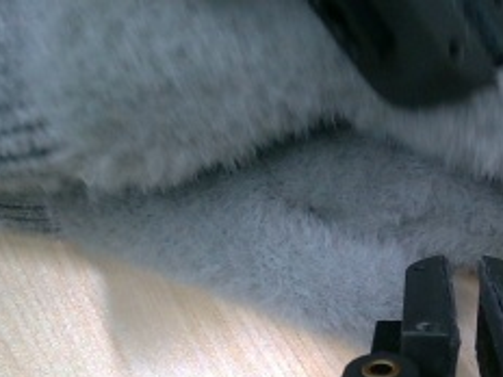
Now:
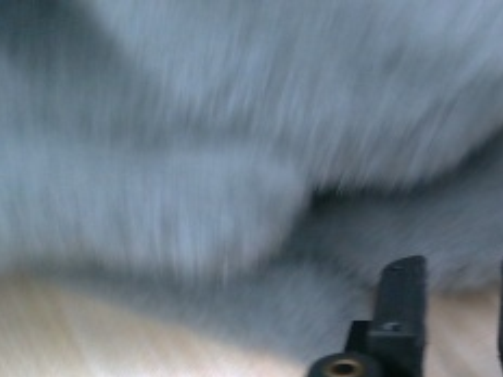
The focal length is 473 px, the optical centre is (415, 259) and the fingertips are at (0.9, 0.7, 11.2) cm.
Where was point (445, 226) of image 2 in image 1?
out of view
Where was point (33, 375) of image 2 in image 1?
[63, 359]
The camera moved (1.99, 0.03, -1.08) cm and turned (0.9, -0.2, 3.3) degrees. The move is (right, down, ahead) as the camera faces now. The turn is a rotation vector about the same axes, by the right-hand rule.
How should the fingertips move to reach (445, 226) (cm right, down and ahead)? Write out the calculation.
In image 1: out of view, so can't triangulate
Depth by eye ≈ 11.3 cm
Right of the camera = (x − centre x) × depth / focal length = (445 − 415) × 11.3 / 473 = 0.7 cm
Down from the camera = (y − centre y) × depth / focal length = (226 − 259) × 11.3 / 473 = -0.8 cm
From the fingertips = (right, down, depth) − fingertips = (0.7, -0.8, 11.3) − (0.9, 0.7, 11.2) = (-0.2, -1.5, 0.1) cm
Is that point where the fingertips would close? maybe
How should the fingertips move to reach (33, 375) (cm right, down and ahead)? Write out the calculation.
In image 1: (63, 359)
Lens distortion: small
Without the rotation = (63, 359) rotated by (-0.9, 0.2, -3.3) degrees = (71, 387)
Shift in x = 71 − 33 = 38 px
Pixels from centre = 71 − 415 = -344 px
Depth = (focal length × move right − pixels from centre × move ahead) / shift = (473 × 1.99 − (-344) × (-1.08)) / 38 = (941.27 − 371.52) / 38 = 569.75 / 38 = 15.0 cm
Right of the camera ≈ -12.3 cm
Down from the camera ≈ 3.7 cm
From the fingertips = (right, down, depth) − fingertips = (-12.3, 3.7, 15.0) − (0.9, 0.7, 11.2) = (-13.2, 3.0, 3.8) cm
Is that point where the fingertips would close? no
